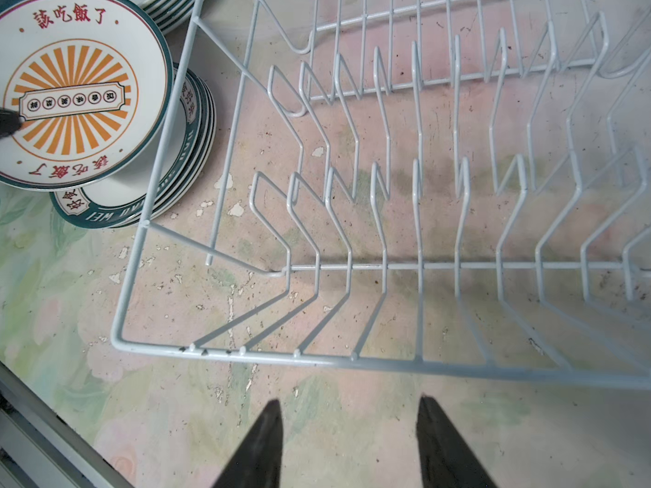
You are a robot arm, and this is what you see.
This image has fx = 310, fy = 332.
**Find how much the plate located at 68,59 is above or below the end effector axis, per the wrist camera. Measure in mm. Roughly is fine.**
Approximately 94 mm up.

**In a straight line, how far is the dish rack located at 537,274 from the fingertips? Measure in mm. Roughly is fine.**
Approximately 191 mm.

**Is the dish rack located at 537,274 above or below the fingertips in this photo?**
The dish rack located at 537,274 appears above the fingertips in the photo.

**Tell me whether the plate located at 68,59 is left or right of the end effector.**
The plate located at 68,59? left.

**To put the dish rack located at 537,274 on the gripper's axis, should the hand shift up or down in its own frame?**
It's down in the gripper's frame.

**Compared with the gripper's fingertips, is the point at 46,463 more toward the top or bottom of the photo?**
The point at 46,463 is closer to the bottom edge than the gripper's fingertips.

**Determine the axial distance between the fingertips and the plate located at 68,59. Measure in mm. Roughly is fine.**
About 253 mm.

